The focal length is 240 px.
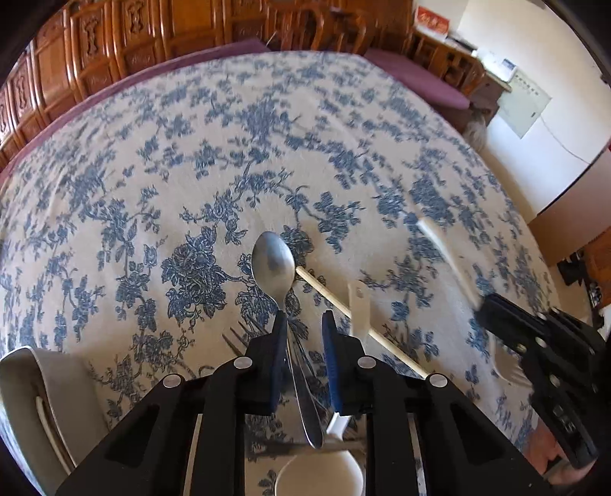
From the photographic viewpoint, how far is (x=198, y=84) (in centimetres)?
27.1

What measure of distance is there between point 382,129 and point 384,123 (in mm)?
18

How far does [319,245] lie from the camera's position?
0.176 metres

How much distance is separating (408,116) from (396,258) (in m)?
0.261

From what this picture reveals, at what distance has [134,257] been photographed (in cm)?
15.3

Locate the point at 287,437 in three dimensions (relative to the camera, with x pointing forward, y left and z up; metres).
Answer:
(0.118, 0.011, -0.113)

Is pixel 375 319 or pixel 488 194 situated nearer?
pixel 375 319

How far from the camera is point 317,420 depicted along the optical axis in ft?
0.398

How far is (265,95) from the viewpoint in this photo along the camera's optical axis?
0.861ft

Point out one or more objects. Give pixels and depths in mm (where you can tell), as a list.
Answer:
- metal spoon [273,263]: 161 mm
- grey metal tray [23,382]
- metal fork [237,336]: 142 mm
- white spoon [359,305]: 143 mm
- white round ladle bowl [321,477]

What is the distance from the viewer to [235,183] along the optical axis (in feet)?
0.627

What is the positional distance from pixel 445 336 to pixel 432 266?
0.061 metres

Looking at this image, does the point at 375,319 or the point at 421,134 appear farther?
the point at 421,134

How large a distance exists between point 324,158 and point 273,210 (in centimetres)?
8.2

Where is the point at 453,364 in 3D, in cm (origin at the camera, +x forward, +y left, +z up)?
(14.8, -12.0, -8.4)

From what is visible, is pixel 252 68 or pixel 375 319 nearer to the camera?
pixel 375 319

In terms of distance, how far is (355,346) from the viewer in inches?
3.61

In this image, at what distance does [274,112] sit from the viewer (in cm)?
24.4
